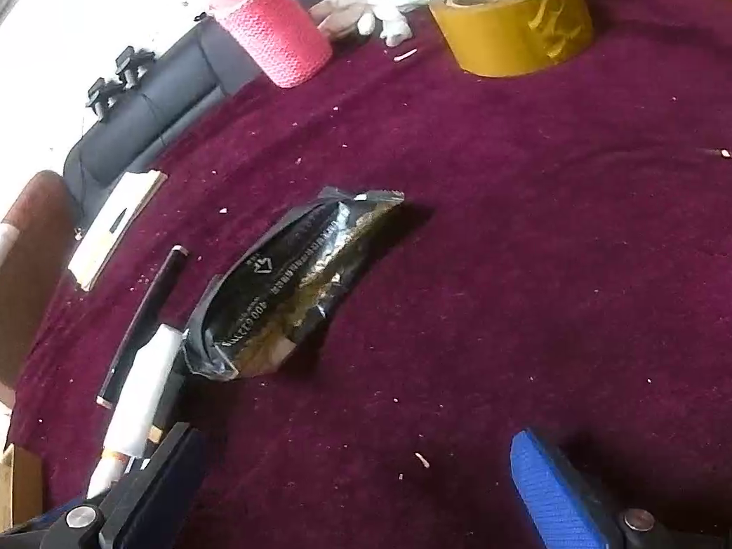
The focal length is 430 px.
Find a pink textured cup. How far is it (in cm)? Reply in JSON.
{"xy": [274, 29], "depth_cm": 37.5}
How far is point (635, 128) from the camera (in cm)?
16.5
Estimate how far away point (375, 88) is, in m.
0.323
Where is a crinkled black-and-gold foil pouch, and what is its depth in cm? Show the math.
Position in the image: (293, 293)
Edges: (190, 373), (392, 192)
Apparent size = √((392 − 190)² + (373 − 192)²) = 271 px
Real size ≈ 13.0 cm
Distance from the camera = focal length × real size ÷ apparent size = 430 × 13.0 ÷ 271 = 20.6 cm
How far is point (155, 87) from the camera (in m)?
1.218
